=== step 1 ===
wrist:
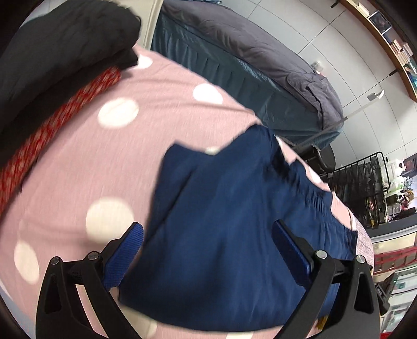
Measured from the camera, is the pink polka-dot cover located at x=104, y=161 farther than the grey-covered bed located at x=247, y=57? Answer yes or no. No.
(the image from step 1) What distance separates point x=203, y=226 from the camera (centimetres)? 20.0 cm.
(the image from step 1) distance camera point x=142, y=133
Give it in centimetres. 25.3 cm.
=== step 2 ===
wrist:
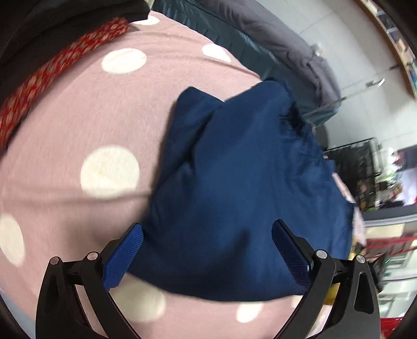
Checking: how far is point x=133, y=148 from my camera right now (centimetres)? 18.6 cm.
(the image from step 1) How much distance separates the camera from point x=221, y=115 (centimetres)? 34.5 cm.
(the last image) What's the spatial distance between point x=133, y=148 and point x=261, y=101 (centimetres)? 16.7 cm.
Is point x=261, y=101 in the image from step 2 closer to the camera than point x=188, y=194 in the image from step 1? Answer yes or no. Yes.
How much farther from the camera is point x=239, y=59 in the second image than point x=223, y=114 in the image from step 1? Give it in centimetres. 41.4 cm.
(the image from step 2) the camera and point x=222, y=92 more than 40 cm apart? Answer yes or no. No.
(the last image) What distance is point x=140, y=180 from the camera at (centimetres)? 18.6 cm.
